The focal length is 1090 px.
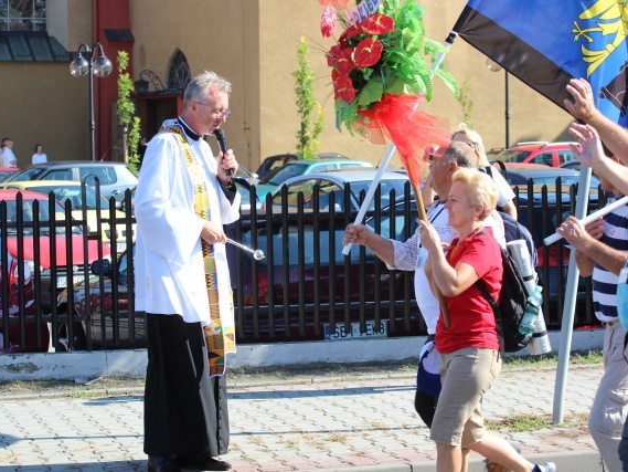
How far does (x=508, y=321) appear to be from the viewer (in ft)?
17.0

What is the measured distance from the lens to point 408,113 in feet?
17.6

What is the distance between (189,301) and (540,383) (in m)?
3.79

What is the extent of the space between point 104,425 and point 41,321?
70.6 inches

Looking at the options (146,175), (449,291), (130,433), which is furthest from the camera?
(130,433)

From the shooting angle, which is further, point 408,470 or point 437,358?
point 408,470

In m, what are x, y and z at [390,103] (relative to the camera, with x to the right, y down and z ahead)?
(0.37, -0.65, 5.36)

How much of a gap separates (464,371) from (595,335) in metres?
5.13

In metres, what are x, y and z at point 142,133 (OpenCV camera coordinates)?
(-5.92, -3.55, 37.87)

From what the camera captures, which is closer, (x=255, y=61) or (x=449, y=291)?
(x=449, y=291)

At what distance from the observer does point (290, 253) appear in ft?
30.5

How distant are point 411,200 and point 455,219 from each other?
4.38m

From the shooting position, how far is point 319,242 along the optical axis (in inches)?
363

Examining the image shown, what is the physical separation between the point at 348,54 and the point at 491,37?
1.99 meters

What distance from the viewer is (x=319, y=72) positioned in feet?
104

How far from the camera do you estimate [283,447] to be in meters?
6.80

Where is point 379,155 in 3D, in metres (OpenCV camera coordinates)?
(1.95, -2.42, 32.73)

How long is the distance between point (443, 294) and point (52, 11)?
3706cm

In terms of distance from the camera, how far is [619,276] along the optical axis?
504cm

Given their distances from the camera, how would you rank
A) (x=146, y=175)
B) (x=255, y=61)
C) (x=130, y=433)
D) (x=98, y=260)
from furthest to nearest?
(x=255, y=61) → (x=98, y=260) → (x=130, y=433) → (x=146, y=175)

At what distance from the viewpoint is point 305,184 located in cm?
1746

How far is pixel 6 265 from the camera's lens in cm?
835
